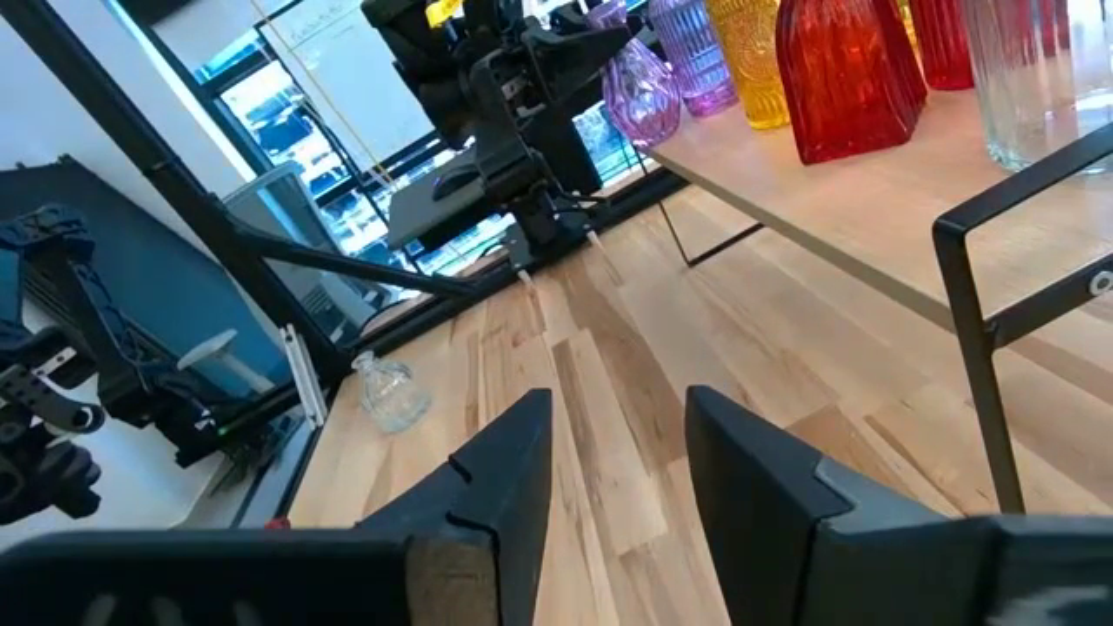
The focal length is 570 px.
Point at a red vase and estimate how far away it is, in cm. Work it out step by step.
Position in the image: (856, 93)
Edge pixels: (785, 85), (914, 57)
Span in the image = √((914 − 785)² + (85 − 57)²) = 132 px
Physical span ≈ 6.2 cm
Depth = focal length × physical span ÷ span in the image = 570 × 6.2 ÷ 132 = 26.8 cm
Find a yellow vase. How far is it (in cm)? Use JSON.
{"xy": [748, 40], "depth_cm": 34.1}
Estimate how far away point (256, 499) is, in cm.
271.8
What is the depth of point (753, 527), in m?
0.075
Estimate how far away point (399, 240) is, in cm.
110.5
